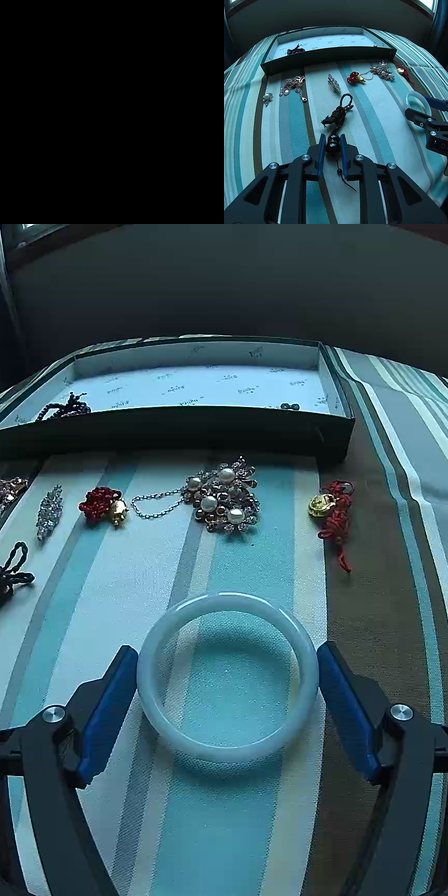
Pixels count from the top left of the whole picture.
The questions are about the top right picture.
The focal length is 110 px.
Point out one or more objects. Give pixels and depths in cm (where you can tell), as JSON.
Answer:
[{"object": "rose-gold chain", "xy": [293, 85]}, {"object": "knotted cord pendant", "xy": [339, 113]}, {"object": "crystal brooch", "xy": [334, 83], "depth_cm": 16.8}, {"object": "pearl stud", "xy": [267, 96], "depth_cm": 15.6}, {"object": "striped cloth", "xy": [246, 137], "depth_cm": 12.2}, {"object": "small bead", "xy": [339, 170], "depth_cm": 11.0}]

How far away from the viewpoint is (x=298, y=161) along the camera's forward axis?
0.234ft

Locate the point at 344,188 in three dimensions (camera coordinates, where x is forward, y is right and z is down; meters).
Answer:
(0.100, 0.011, 0.088)

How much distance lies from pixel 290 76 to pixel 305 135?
12.9 cm

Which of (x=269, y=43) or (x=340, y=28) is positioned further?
(x=269, y=43)

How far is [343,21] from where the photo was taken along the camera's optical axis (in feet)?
1.78

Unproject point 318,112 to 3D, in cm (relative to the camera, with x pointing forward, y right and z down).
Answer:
(15.1, -2.5, 0.0)

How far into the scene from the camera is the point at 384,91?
17.7cm

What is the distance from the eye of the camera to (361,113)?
0.498ft

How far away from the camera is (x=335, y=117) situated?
13.1 centimetres

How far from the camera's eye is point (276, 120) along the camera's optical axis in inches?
5.54

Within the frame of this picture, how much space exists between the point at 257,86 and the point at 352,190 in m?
0.25

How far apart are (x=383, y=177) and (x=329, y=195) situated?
0.07 metres

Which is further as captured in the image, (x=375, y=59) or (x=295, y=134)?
(x=375, y=59)

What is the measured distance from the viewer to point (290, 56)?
0.562ft

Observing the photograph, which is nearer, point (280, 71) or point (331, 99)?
point (331, 99)

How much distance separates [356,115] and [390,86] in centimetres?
10.1

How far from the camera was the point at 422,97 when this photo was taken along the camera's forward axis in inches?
5.98
